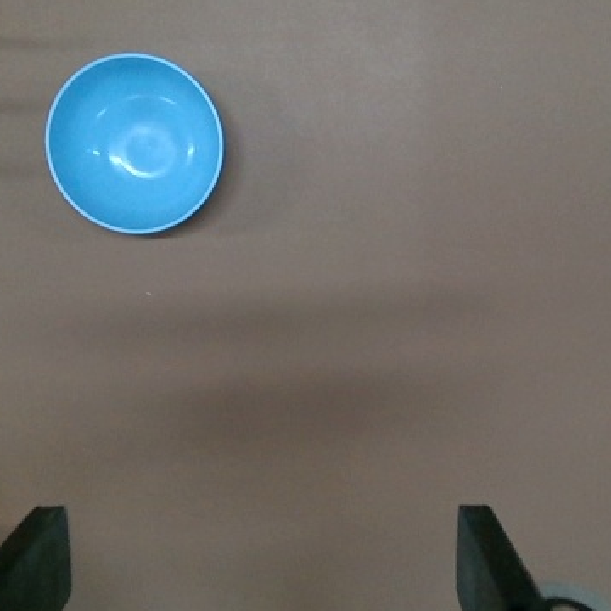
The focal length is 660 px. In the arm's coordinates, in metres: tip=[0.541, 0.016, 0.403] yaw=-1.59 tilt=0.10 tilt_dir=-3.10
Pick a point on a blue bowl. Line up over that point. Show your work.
Blue bowl: at (133, 138)
Where the gripper would land: (290, 256)
Gap right in the image ≈ -0.125 m
Gap up in the image ≈ 0.102 m
Image right, in the arm's axes = (cos(yaw), sin(yaw)) = (cos(-1.59), sin(-1.59)) = (-0.019, -1.000)
Image up, in the arm's axes = (-sin(yaw), cos(yaw)) = (1.000, -0.019)
Move = gap right × image right + gap up × image up = -0.125 × (-0.019, -1.000) + 0.102 × (1.000, -0.019) = (0.104, 0.123) m
New position = tip + move = (0.541, 0.016) + (0.104, 0.123) = (0.645, 0.139) m
Length of the move = √(0.104² + 0.123²) = 0.161 m
Lined up to begin with (within 0.02 m)? 0.161 ≥ 0.02, so no
